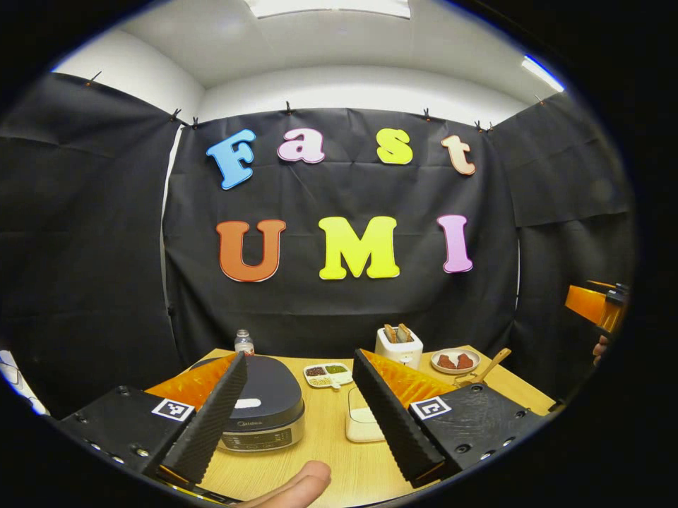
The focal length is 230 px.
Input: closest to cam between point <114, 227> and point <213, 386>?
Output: Point <213, 386>, I think.
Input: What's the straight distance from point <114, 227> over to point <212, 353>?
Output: I'd say 716 millimeters.
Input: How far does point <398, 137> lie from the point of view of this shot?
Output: It's roughly 968 millimeters from the lens.
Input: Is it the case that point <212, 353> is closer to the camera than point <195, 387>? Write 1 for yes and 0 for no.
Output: 0
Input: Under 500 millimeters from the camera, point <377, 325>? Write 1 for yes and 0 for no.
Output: 0
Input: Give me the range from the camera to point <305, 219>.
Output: Maybe 904 millimeters.
